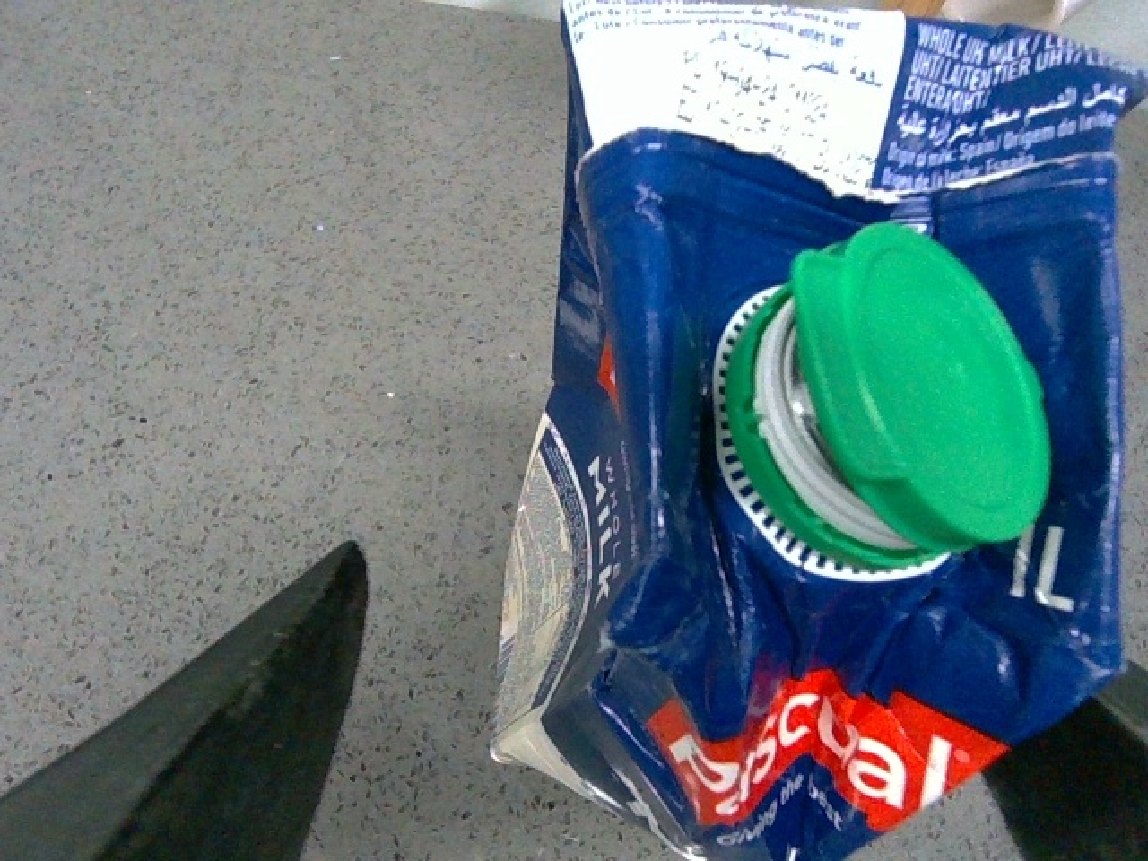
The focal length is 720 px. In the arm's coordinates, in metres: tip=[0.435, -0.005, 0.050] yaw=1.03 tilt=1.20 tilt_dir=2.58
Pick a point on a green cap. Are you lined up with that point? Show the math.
Green cap: pixel (915, 404)
Spot straight below the gripper: (646, 571)
Offset right in the picture ≈ 0.014 m
Offset up in the picture ≈ -0.010 m, after correcting for the viewing angle (in raw pixels, the point is above the landing spot)
Picture right, in the arm's axes = (cos(yaw), sin(yaw)) = (cos(1.03), sin(1.03)) = (0.515, 0.857)
Picture up, in the arm's axes = (-sin(yaw), cos(yaw)) = (-0.857, 0.515)
Move = offset right × picture right + offset up × picture up = 0.014 × (0.515, 0.857) + (-0.010) × (-0.857, 0.515) = (0.016, 0.007) m
New position = tip + move = (0.435, -0.005) + (0.016, 0.007) = (0.451, 0.002) m
Length of the move = √(0.016² + 0.007²) = 0.017 m
Lined up (within 0.02 m)? 0.017 < 0.02, so yes
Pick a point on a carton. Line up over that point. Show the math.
Carton: pixel (808, 540)
Spot straight below the gripper: (646, 571)
Offset right in the picture ≈ 0.009 m
Offset up in the picture ≈ -0.015 m, after correcting for the viewing angle (in raw pixels, the point is above the landing spot)
Picture right, in the arm's axes = (cos(yaw), sin(yaw)) = (cos(1.03), sin(1.03)) = (0.515, 0.857)
Picture up, in the arm's axes = (-sin(yaw), cos(yaw)) = (-0.857, 0.515)
Move = offset right × picture right + offset up × picture up = 0.009 × (0.515, 0.857) + (-0.015) × (-0.857, 0.515) = (0.017, 0.000) m
New position = tip + move = (0.435, -0.005) + (0.017, 0.000) = (0.452, -0.005) m
Length of the move = √(0.017² + 0.000²) = 0.017 m
Lined up before moving (within 0.02 m)? 0.017 < 0.02, so yes
